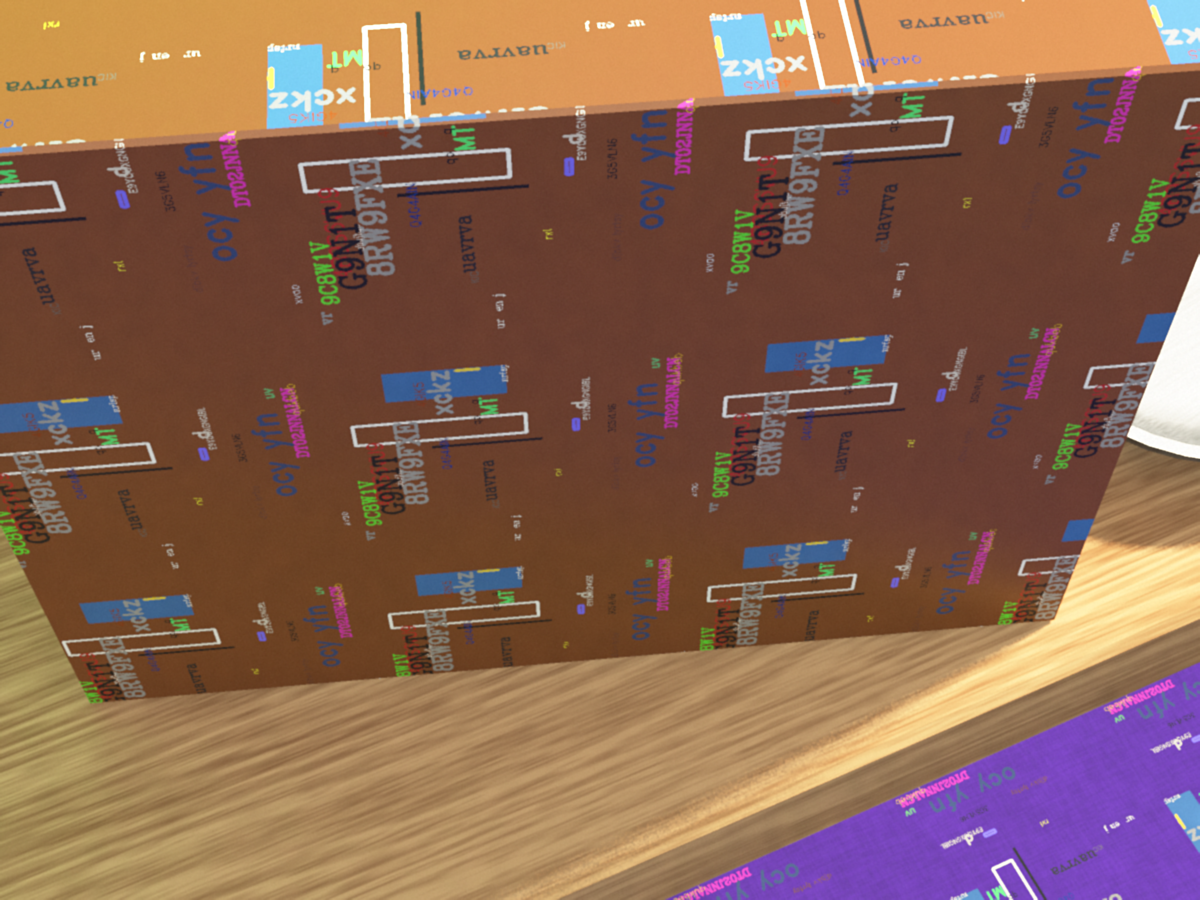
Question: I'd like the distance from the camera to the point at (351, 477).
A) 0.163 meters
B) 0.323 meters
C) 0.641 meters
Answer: B) 0.323 meters

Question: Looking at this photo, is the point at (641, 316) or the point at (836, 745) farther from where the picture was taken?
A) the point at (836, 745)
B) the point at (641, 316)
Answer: A) the point at (836, 745)

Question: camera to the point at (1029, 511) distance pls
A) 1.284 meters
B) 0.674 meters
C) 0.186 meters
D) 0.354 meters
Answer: D) 0.354 meters

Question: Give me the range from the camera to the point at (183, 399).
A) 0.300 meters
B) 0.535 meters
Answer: A) 0.300 meters

